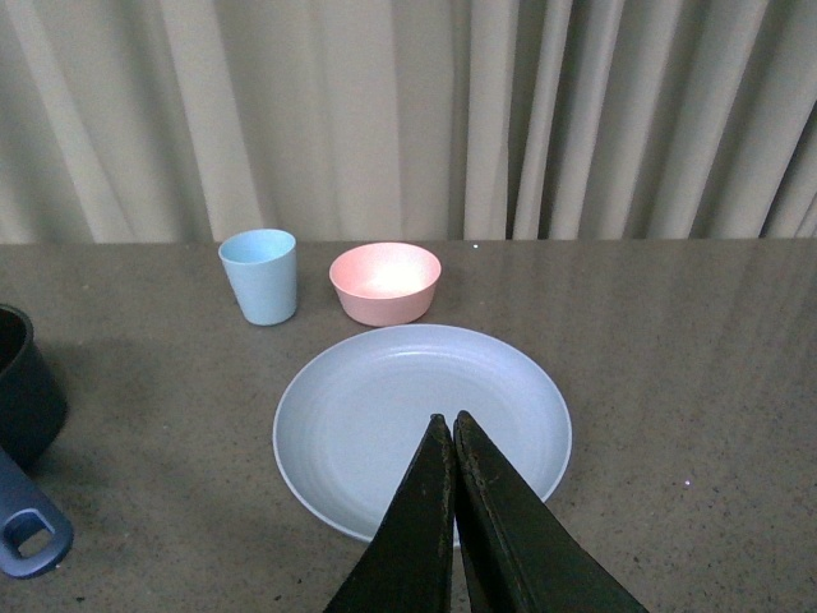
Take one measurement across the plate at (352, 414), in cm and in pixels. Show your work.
Actual size ~ 22.0 cm
Edge pixels: (276, 457), (558, 391)
Size in the image = sqrt((558 - 276)**2 + (457 - 391)**2) = 290 px
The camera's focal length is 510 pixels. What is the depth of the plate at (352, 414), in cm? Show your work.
Depth = focal length * actual size / size in the image = 510 * 22.0 / 290 = 38.7 cm
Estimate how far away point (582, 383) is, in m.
0.46
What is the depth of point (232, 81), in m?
0.58
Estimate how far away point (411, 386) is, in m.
0.45
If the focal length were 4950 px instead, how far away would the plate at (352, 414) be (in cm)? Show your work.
Depth = focal length * actual size / size in the image = 4950 * 22.0 / 290 = 375.5 cm
